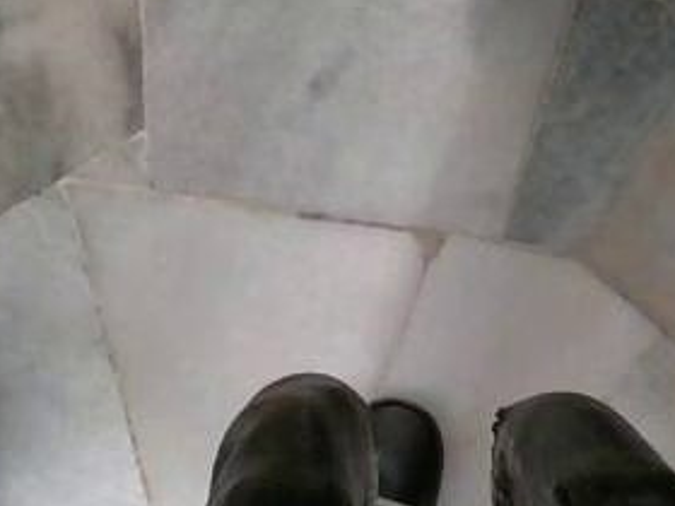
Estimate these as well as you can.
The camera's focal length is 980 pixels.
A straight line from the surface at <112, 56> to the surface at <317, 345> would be 0.228 metres long.
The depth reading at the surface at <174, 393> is 0.639 metres.
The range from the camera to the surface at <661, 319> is 0.617 metres.
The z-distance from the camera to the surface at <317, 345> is 0.633 metres.
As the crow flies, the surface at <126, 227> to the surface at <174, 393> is 0.113 metres.
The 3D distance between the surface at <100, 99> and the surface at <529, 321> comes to 0.312 metres.
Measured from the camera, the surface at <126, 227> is 0.648 metres away.
